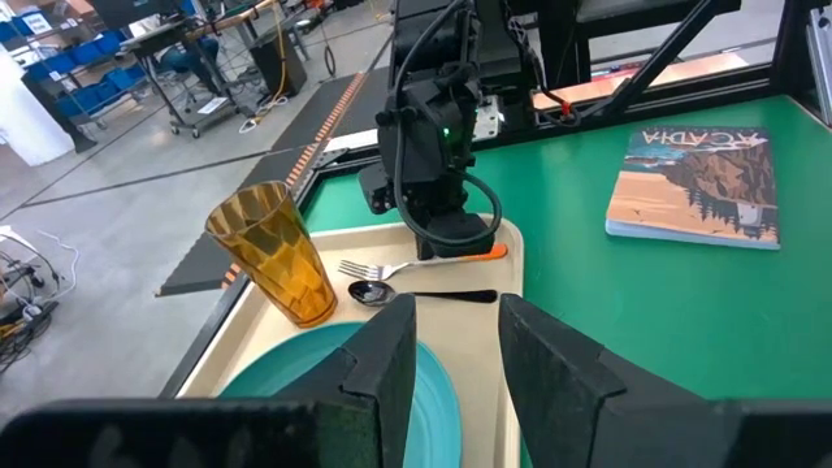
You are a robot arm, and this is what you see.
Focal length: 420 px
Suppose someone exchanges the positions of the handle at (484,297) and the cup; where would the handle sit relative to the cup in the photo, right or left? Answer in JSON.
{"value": "left"}
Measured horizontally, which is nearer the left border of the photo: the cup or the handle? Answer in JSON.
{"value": "the cup"}
